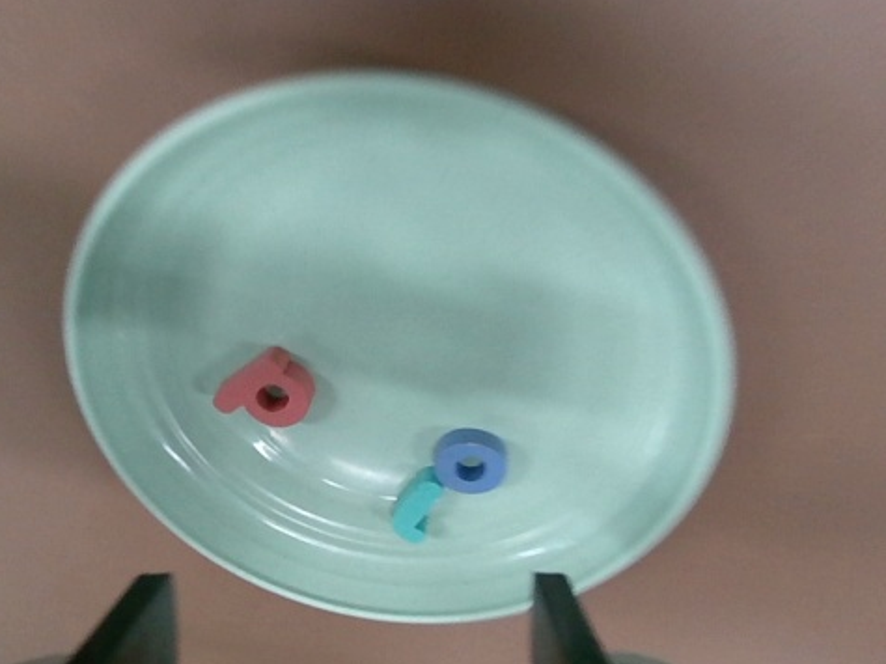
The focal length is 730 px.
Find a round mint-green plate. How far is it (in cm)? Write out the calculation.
Location: (457, 260)
Endpoints: (66, 346), (732, 346)
Size in the image = 732 - 66 = 666 px
Real size ≈ 19.4 cm
Distance = focal length × real size / size in the image = 730 × 19.4 / 666 = 21.3 cm
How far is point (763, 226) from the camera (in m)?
0.205
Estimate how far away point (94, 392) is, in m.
0.232
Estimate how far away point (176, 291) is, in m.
0.229
